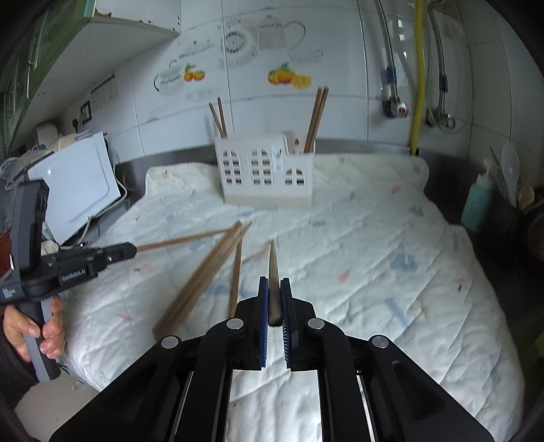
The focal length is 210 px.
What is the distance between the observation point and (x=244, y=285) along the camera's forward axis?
0.828 ft

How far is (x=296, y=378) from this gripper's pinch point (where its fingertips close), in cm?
9.8

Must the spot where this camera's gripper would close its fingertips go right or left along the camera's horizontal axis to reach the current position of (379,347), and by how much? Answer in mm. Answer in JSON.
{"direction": "right", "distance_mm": 35}

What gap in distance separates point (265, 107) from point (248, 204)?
24.1 cm

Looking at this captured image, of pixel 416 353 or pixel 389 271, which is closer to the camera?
pixel 416 353

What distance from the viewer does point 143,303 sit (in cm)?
22.9

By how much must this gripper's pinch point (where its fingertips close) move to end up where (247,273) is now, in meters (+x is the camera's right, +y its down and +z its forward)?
(-0.033, 0.019, 0.139)

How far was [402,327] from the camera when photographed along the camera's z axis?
6.81 inches

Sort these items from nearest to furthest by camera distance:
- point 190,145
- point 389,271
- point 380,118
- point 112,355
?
point 112,355
point 389,271
point 380,118
point 190,145

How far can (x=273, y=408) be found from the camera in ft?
0.419

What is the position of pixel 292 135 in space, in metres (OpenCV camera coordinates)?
(0.043, -0.192, 0.389)

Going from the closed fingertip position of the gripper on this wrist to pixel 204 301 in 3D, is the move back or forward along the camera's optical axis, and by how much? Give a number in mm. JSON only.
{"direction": "forward", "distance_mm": 104}

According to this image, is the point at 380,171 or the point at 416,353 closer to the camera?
the point at 416,353

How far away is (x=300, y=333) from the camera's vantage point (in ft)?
0.237

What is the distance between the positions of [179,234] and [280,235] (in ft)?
0.606

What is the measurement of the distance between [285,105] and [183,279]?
423mm

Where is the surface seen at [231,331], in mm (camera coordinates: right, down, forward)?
(-15, 37, 70)

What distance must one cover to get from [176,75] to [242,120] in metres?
0.243

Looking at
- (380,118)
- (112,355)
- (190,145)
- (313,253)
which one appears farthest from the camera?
(190,145)

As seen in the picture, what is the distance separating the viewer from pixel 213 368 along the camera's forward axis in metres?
0.051

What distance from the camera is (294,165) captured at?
14.41 inches

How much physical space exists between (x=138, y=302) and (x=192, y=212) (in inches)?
9.43

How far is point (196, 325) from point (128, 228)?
332 mm

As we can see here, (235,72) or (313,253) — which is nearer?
(313,253)

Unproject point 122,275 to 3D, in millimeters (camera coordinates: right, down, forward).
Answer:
(-241, 72, 272)

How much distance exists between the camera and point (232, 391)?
0.143 metres

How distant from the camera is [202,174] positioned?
0.525 m
